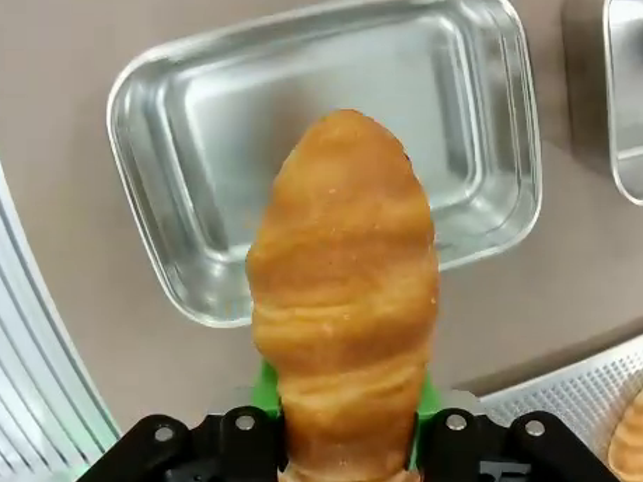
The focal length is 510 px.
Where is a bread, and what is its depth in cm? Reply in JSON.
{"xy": [342, 258], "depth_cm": 10.4}
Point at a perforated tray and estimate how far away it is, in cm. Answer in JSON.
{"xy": [590, 391], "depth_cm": 36.5}
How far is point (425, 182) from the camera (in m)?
0.28
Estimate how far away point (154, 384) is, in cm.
30.4
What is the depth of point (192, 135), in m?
0.25
